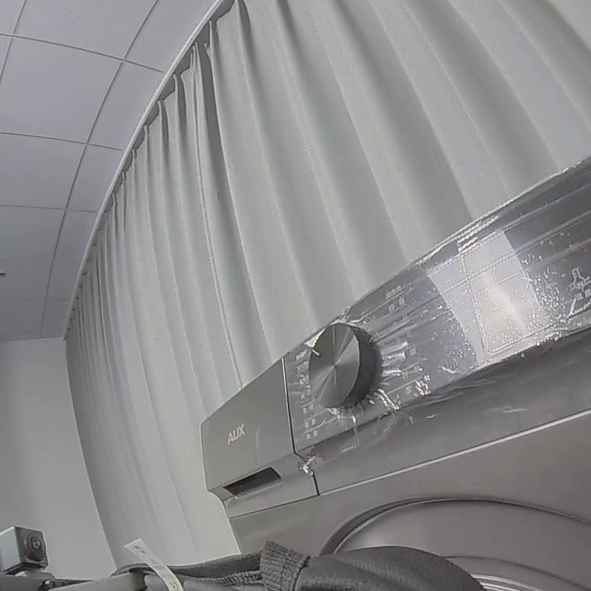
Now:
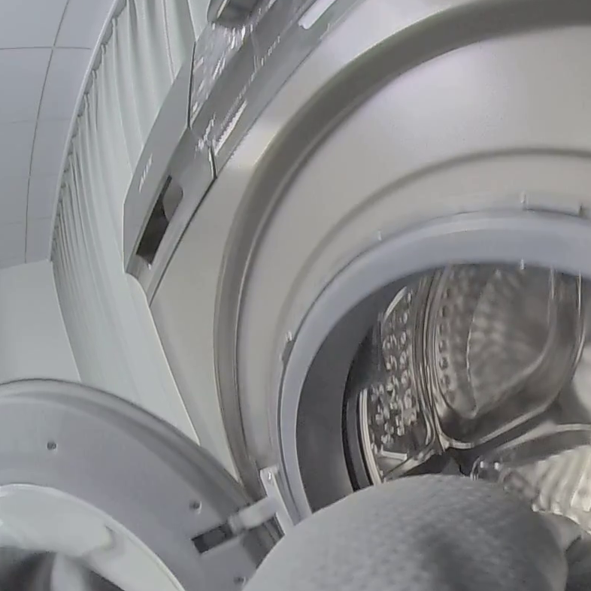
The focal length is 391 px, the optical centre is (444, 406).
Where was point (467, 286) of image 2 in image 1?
hidden
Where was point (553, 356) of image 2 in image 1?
hidden
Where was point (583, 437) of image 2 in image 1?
out of view
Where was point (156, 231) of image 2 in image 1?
[245, 483]
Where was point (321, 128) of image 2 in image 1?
[409, 506]
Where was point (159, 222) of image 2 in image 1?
[251, 481]
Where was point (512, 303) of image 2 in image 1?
hidden
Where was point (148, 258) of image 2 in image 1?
[234, 493]
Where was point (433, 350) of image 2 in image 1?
hidden
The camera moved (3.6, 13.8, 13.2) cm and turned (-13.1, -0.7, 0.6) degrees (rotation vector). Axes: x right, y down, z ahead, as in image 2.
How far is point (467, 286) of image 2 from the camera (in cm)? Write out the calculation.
In image 1: hidden, so can't triangulate
Depth ≈ 47.7 cm
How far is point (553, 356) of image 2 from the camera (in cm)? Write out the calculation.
In image 1: hidden, so can't triangulate
Depth ≈ 43.2 cm
